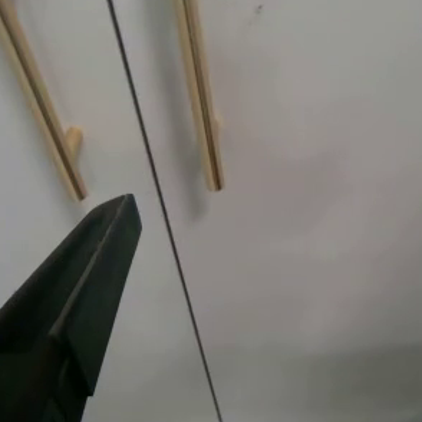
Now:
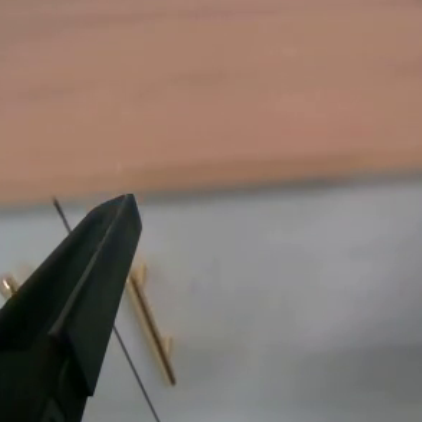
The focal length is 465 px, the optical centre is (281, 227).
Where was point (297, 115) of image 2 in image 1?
out of view
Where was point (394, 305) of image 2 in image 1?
out of view
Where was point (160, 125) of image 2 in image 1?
out of view
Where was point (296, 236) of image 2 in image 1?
out of view
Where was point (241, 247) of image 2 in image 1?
out of view
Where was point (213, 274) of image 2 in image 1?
out of view
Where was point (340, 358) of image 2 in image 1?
out of view
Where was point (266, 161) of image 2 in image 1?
out of view
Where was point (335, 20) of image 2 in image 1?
out of view
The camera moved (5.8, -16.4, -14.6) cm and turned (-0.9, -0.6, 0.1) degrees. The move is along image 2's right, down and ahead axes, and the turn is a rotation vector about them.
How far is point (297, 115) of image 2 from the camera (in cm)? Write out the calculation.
Match in image 1: out of view, so can't triangulate
Estimated depth ~ 29.6 cm
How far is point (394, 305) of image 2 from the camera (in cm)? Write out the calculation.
Match in image 1: out of view, so can't triangulate
Estimated depth ~ 39.6 cm
